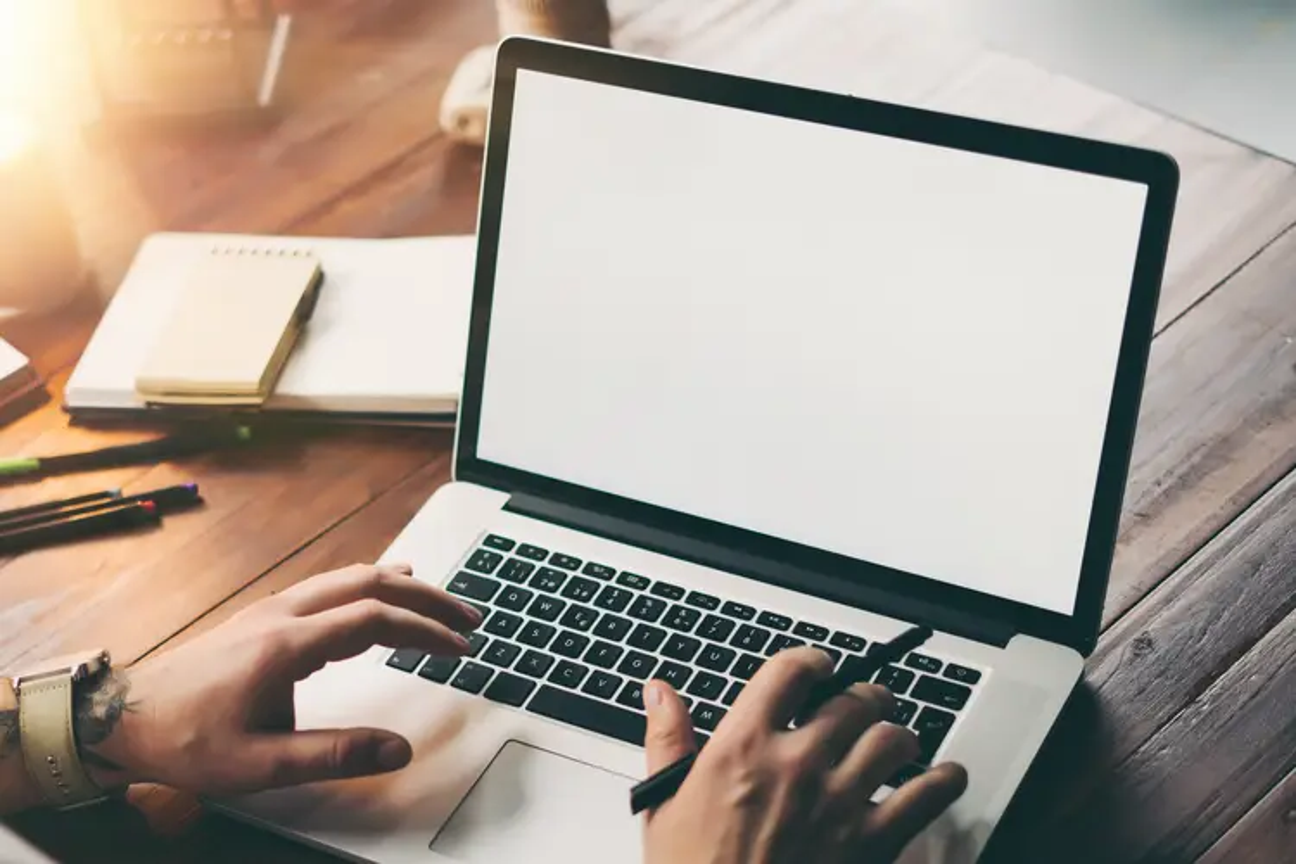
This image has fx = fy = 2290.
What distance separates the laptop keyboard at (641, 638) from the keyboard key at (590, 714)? 5.1 centimetres
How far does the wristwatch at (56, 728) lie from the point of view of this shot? 111.7 centimetres
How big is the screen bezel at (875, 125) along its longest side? 34.0 centimetres
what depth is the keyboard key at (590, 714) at 111.0 centimetres
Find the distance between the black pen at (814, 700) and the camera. 106.5 centimetres
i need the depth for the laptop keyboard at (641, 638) 113.9 centimetres
